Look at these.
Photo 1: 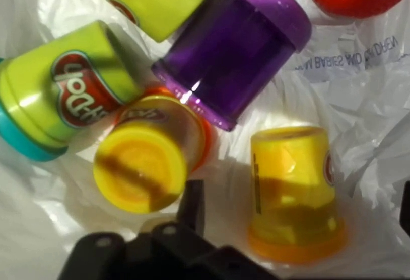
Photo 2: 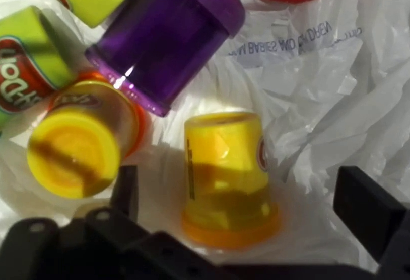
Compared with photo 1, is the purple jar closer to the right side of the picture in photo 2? no
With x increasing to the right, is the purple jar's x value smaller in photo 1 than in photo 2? no
